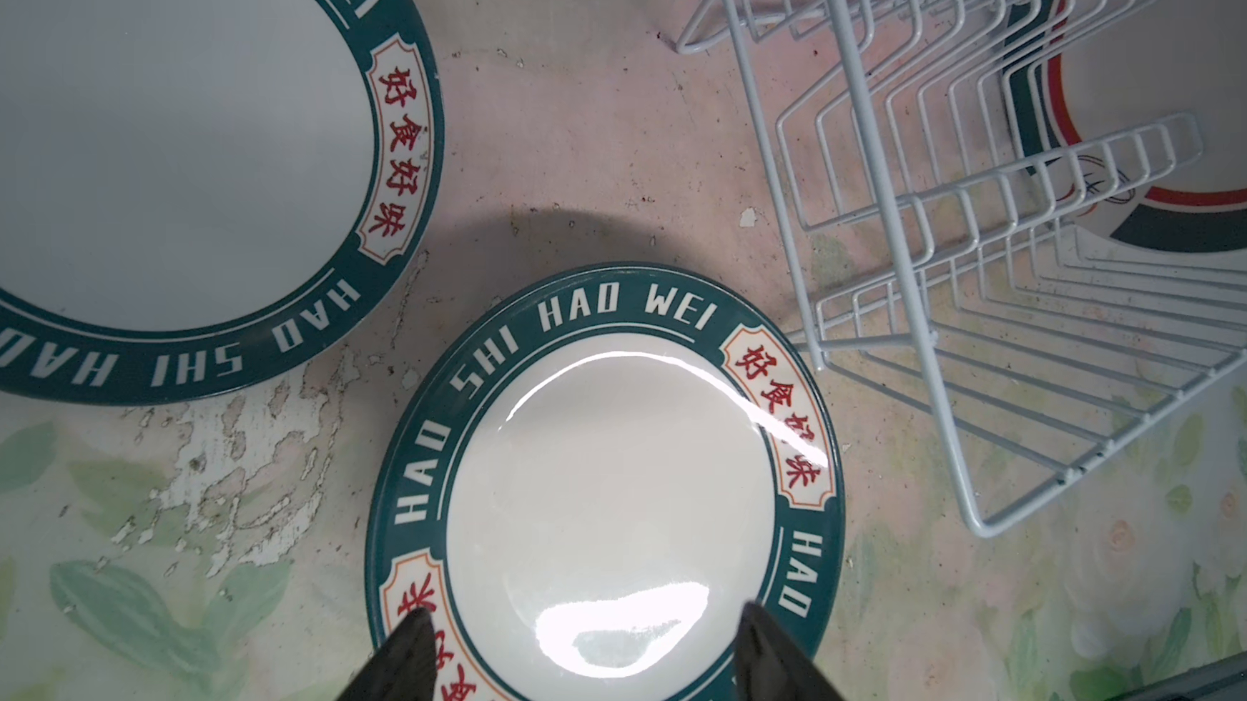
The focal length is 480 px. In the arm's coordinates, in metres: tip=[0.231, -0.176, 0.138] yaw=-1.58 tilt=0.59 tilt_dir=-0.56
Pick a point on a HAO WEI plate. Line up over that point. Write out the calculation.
HAO WEI plate: pixel (612, 480)
Going straight down, the gripper lands at: (490, 494)
Error right in the image ≈ 0.054 m
Error up in the image ≈ -0.001 m
Image right, in the arm's axes = (cos(yaw), sin(yaw)) = (cos(-1.58), sin(-1.58)) = (-0.009, -1.000)
Image up, in the arm's axes = (-sin(yaw), cos(yaw)) = (1.000, -0.009)
Move = error right × image right + error up × image up = 0.054 × (-0.009, -1.000) + (-0.001) × (1.000, -0.009) = (-0.001, -0.054) m
New position = tip + move = (0.231, -0.176) + (-0.001, -0.054) = (0.230, -0.230) m
Length of the move = √((-0.001)² + (-0.054)²) = 0.054 m
Lined up already (within 0.02 m)? 0.054 ≥ 0.02, so no
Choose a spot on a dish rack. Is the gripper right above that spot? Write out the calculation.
Dish rack: pixel (1041, 334)
Going straight down, the gripper lands at: (490, 494)
Error right in the image ≈ 0.385 m
Error up in the image ≈ 0.068 m
Image right, in the arm's axes = (cos(yaw), sin(yaw)) = (cos(-1.58), sin(-1.58)) = (-0.009, -1.000)
Image up, in the arm's axes = (-sin(yaw), cos(yaw)) = (1.000, -0.009)
Move = error right × image right + error up × image up = 0.385 × (-0.009, -1.000) + 0.068 × (1.000, -0.009) = (0.065, -0.386) m
New position = tip + move = (0.231, -0.176) + (0.065, -0.386) = (0.296, -0.562) m
Length of the move = √(0.065² + (-0.386)²) = 0.391 m
Lined up (within 0.02 m)? 0.391 ≥ 0.02, so no
